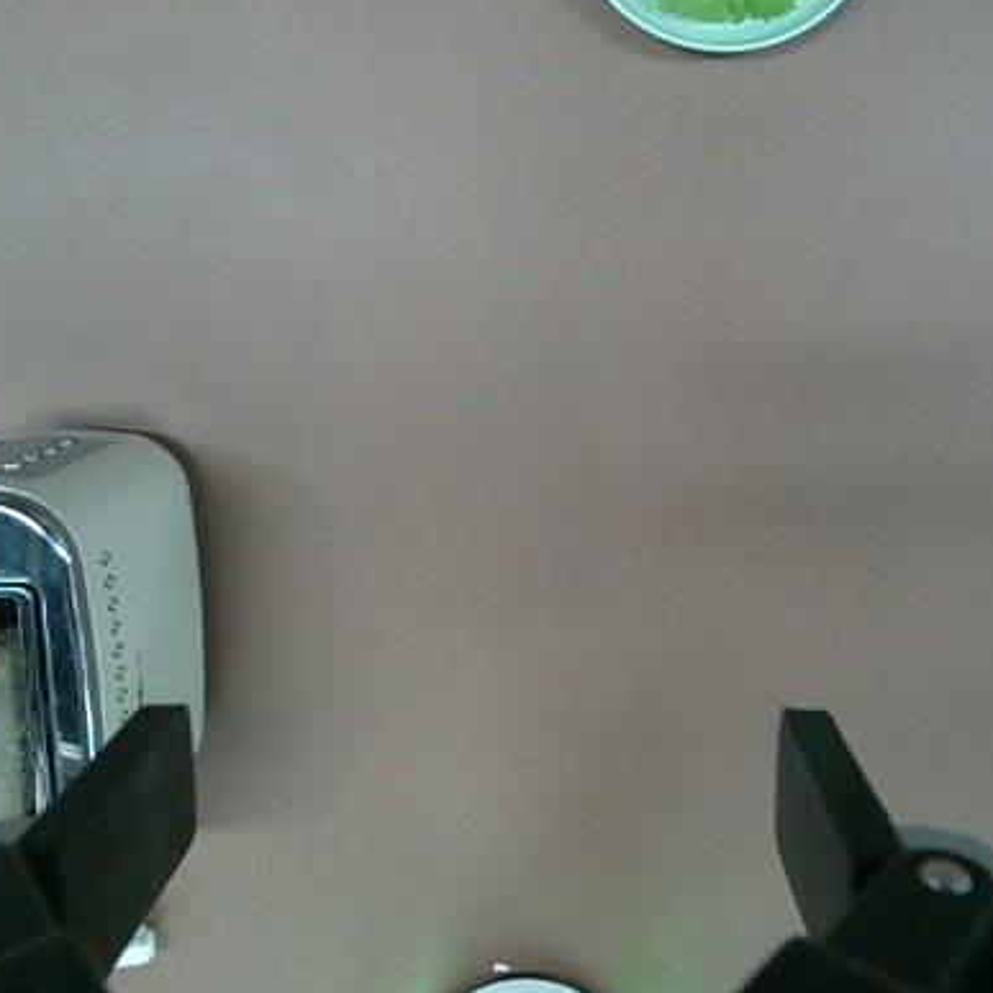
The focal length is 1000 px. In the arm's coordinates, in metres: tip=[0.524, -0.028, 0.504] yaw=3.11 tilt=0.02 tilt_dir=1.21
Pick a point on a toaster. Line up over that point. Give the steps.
Toaster: at (52, 537)
Spot straight below the gripper: (538, 402)
Error right in the picture ≈ -0.244 m
Error up in the picture ≈ -0.045 m
Picture right, in the arm's axes = (cos(yaw), sin(yaw)) = (cos(3.11), sin(3.11)) = (-1.000, 0.032)
Picture up, in the arm's axes = (-sin(yaw), cos(yaw)) = (-0.032, -1.000)
Move = error right · picture right + error up · picture up = -0.244 · (-1.000, 0.032) + (-0.045) · (-0.032, -1.000) = (0.245, 0.037) m
New position = tip + move = (0.524, -0.028) + (0.245, 0.037) = (0.769, 0.009) m
Length of the move = √(0.245² + 0.037²) = 0.248 m
Lined up before the move (within 0.02 m)? 0.248 ≥ 0.02, so no
